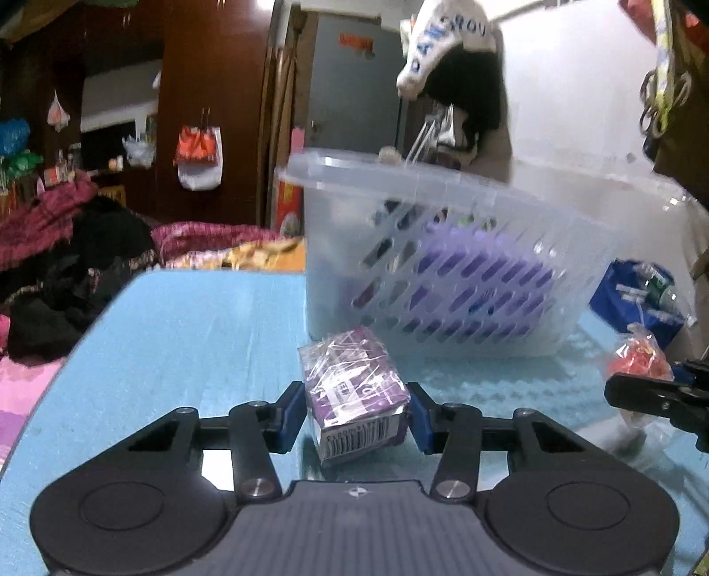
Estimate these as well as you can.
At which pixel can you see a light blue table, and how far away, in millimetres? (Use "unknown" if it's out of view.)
200,332, 231 millimeters
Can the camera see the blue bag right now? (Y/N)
Y
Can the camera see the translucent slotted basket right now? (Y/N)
Y
